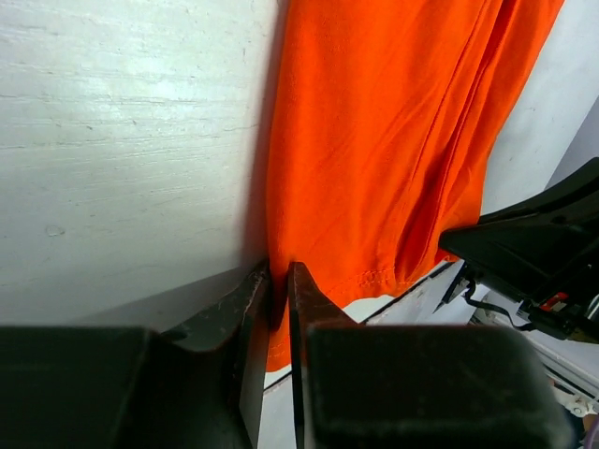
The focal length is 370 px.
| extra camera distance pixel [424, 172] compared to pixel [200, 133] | 0.10 m |
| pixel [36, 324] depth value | 0.09 m |
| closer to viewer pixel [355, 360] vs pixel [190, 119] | Pixel [355, 360] |
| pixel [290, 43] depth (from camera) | 0.10 m |
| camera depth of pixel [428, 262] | 0.26 m |
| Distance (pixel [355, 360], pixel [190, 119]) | 0.08 m |
